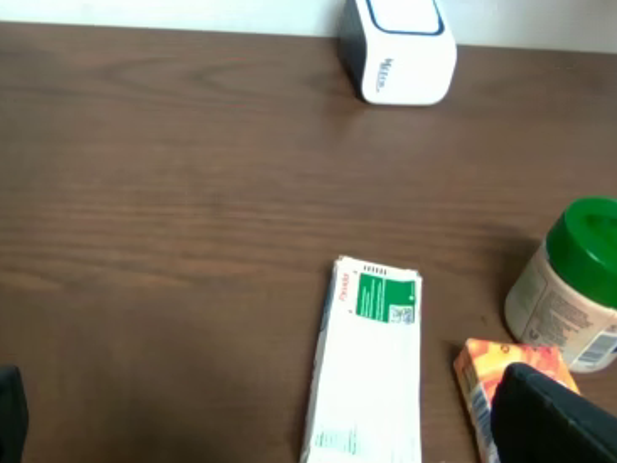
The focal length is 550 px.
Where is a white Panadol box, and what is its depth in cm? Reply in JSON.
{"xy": [363, 431], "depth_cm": 25.5}
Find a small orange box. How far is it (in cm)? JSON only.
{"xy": [486, 357], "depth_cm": 28.6}
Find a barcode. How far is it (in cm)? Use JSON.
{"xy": [606, 340], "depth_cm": 28.8}
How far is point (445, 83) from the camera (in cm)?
51.6
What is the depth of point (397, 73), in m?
0.503
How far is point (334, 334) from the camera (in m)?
0.296
